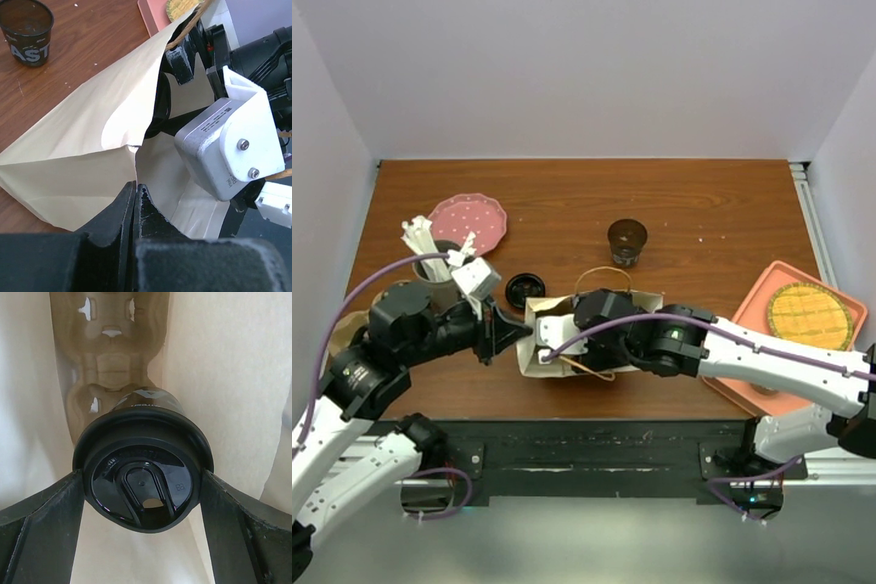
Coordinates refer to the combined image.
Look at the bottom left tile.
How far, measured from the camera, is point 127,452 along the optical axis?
13.2cm

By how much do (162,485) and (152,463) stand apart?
1.6 centimetres

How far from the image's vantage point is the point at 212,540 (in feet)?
0.35

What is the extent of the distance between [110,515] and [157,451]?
0.05 metres

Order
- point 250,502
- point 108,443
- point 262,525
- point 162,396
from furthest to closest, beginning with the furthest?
point 162,396 → point 108,443 → point 250,502 → point 262,525

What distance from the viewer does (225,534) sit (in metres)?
0.09

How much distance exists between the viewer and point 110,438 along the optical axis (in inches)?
5.18

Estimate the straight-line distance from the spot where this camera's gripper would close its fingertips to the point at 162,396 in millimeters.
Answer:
54

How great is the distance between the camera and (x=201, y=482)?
12.9cm

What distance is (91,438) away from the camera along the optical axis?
0.462 feet

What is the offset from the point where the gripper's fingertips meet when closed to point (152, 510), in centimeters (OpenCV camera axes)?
(0.7, 2.5, 0.1)

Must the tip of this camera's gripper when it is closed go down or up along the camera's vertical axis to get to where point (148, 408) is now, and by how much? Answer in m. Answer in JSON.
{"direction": "up", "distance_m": 0.037}

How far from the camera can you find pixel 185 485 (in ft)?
0.45

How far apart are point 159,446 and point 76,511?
53 mm

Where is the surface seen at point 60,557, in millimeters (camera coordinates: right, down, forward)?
(-34, 47, 93)

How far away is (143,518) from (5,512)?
0.09m

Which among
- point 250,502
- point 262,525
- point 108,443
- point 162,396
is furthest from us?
point 162,396

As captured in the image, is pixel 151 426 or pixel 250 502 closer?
pixel 250 502

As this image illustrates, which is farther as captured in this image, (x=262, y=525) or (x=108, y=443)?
(x=108, y=443)

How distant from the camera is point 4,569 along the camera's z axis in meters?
0.06

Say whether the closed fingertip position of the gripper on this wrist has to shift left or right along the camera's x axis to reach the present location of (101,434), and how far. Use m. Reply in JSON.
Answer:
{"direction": "left", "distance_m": 0.023}

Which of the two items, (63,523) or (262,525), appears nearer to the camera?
(262,525)

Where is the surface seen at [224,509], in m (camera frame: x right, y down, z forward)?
(0.030, 0.028, 0.092)

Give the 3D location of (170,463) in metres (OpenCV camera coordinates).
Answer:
(0.014, 0.014, 0.132)

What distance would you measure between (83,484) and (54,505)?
43 millimetres

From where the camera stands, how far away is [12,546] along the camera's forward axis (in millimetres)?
59

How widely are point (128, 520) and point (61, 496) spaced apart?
6.4 cm
